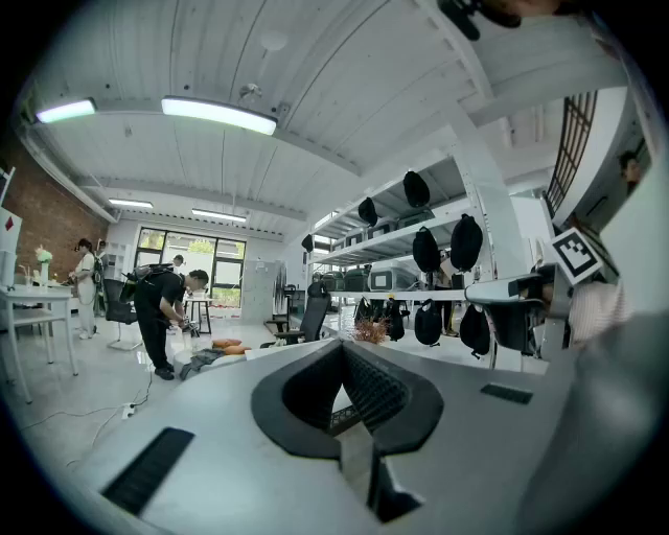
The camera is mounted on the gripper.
Which is nearest the camera out of pixel (x=217, y=316) and the plant at (x=369, y=332)? Tell me briefly. The plant at (x=369, y=332).
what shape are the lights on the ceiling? they're long, narrow rectangles.
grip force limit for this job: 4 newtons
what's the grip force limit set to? 4 newtons
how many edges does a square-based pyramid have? a square-based pyramid has eight edges.
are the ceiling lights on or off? they're on
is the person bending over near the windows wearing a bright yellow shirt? no, the shirt is black
Work out whether pixel (x=283, y=157) or pixel (x=237, y=325) is the more distant one. Tell me briefly. Pixel (x=237, y=325), I'd say.
what is distance between pixel (x=414, y=236) and the plant at (x=369, y=332)
Answer in a sentence. I get 0.77m.
